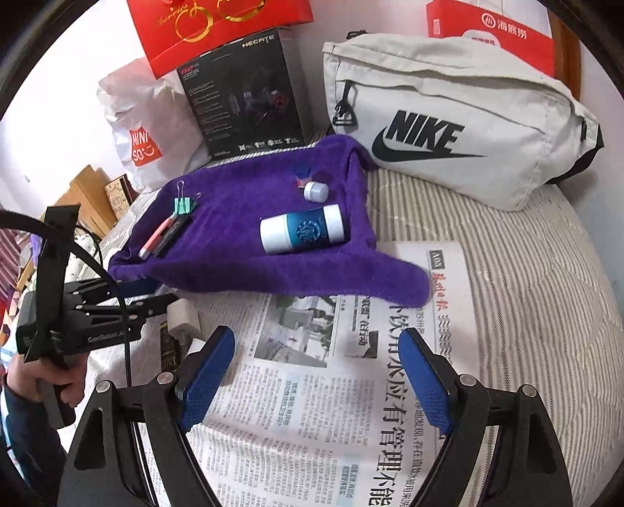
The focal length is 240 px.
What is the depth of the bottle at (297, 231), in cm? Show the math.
Real span ≈ 7.4 cm
Edges: (261, 239), (342, 223)
Apparent span = √((342 − 261)² + (239 − 223)²) = 83 px
Depth = focal length × real span ÷ apparent span = 240 × 7.4 ÷ 83 = 21.4 cm
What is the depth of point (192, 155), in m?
0.425
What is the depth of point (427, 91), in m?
0.199
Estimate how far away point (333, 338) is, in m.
0.180
